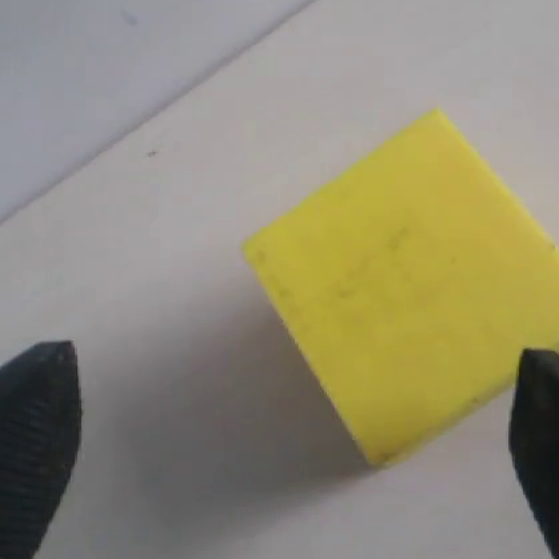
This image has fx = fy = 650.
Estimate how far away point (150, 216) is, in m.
0.237
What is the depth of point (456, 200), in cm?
14.9
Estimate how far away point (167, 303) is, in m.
0.226
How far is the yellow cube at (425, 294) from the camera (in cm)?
14.7
